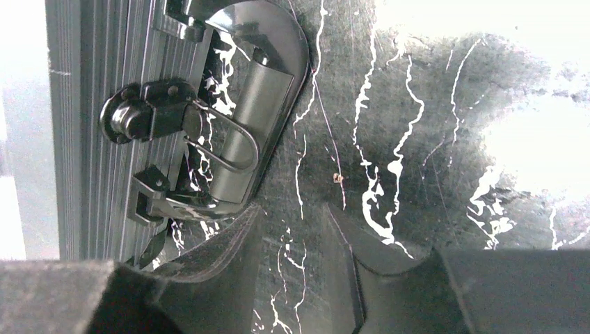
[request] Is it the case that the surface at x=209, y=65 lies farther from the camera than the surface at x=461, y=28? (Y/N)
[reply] Y
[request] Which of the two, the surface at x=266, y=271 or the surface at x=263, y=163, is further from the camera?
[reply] surface at x=266, y=271
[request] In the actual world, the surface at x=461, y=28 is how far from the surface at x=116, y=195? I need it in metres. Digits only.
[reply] 0.189
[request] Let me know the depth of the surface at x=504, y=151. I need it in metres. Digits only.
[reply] 0.127
